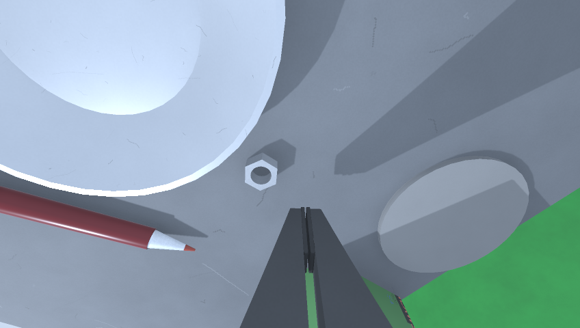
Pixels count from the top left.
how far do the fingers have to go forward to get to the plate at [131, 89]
Around 0.9 centimetres
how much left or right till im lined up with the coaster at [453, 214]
Right: 9.4 centimetres
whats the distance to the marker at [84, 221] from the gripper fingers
Around 11.7 centimetres
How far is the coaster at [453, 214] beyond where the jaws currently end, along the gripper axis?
Around 2.3 centimetres
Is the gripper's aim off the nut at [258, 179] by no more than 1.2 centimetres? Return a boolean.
False
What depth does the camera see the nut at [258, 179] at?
Around 12.8 centimetres
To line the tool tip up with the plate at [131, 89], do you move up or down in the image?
Up
